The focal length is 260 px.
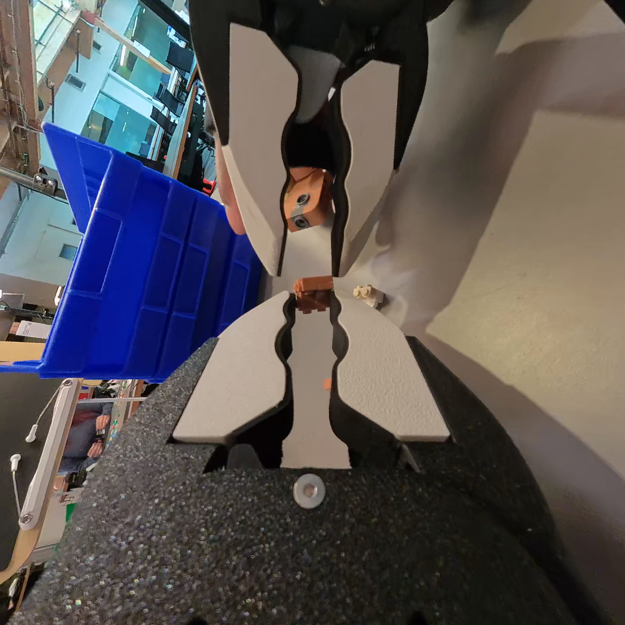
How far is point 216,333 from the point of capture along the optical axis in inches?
11.57

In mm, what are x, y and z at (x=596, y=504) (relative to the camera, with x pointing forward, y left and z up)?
(101, -109, -73)

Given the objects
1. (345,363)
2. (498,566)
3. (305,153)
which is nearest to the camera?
(498,566)

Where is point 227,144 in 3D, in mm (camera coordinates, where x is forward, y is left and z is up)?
(105, 34, 67)

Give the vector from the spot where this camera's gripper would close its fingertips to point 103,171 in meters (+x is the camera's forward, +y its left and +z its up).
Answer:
(0.131, 0.218, 0.138)

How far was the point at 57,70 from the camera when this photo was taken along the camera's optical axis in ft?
15.903

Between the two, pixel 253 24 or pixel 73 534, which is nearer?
pixel 73 534

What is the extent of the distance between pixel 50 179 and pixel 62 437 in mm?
567

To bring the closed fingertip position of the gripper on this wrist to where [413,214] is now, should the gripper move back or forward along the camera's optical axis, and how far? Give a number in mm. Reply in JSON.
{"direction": "forward", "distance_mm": 50}

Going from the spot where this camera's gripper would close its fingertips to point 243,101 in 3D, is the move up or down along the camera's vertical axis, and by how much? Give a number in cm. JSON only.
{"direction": "up", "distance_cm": 7.3}

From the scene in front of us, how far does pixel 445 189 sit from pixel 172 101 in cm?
599.1

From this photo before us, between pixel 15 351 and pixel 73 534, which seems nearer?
pixel 73 534

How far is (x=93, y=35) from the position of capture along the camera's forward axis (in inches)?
191.87

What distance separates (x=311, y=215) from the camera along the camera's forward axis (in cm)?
21.3

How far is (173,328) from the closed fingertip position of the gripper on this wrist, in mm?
181

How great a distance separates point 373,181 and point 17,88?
7.665 metres

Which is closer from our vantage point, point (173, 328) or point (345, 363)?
point (345, 363)

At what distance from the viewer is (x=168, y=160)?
246.4cm

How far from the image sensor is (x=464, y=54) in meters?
0.192

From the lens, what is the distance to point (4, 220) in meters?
4.948

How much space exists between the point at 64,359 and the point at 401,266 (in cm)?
27.0

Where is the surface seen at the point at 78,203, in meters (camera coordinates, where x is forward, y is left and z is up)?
(0.340, 0.304, 0.142)

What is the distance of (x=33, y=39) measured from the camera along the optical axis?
4.073m

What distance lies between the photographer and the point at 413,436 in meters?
0.063

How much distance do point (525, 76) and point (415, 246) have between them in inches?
4.43

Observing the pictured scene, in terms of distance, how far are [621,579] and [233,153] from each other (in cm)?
21.3

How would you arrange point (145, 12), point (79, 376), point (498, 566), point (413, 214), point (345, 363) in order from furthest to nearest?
point (145, 12) → point (79, 376) → point (413, 214) → point (345, 363) → point (498, 566)
